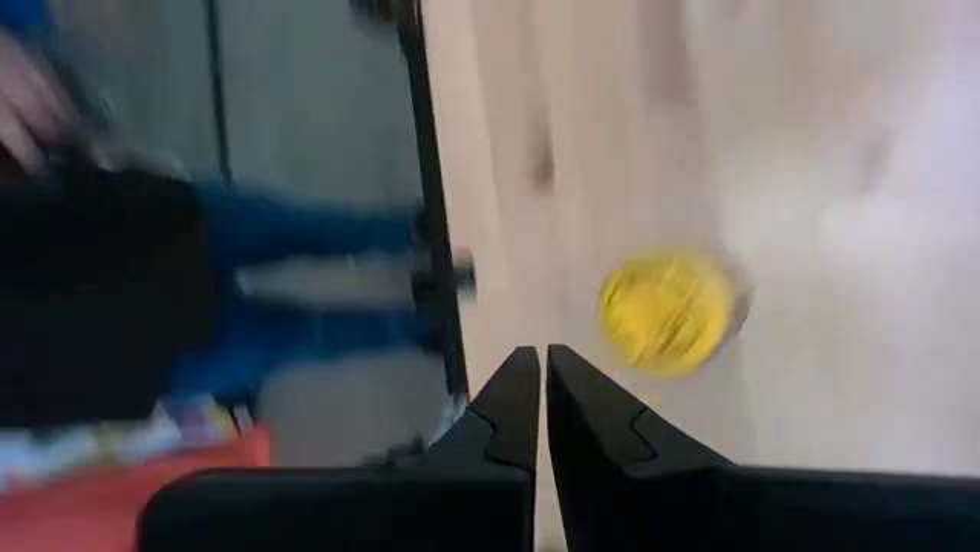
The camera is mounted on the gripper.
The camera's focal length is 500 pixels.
Q1. Can I get the width of the yellow lid? Round it.
A1. 5 centimetres

